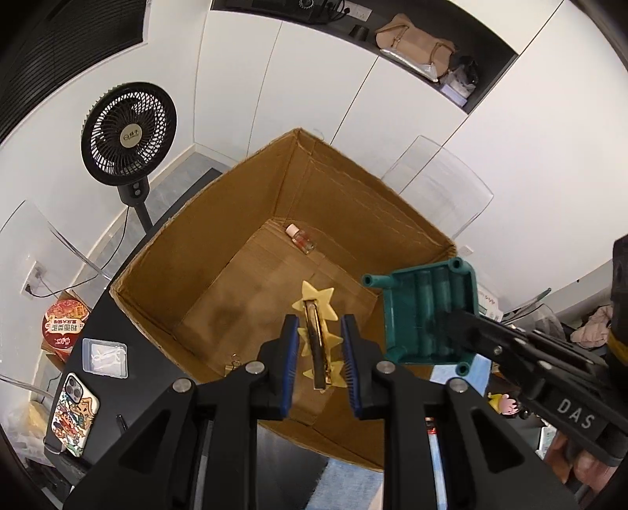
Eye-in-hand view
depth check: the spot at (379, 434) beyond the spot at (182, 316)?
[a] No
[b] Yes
[a]
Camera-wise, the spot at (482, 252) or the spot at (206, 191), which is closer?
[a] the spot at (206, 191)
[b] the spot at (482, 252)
[a]
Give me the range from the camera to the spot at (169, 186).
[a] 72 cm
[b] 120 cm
[b]
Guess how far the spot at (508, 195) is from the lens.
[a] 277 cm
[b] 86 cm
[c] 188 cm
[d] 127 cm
[b]
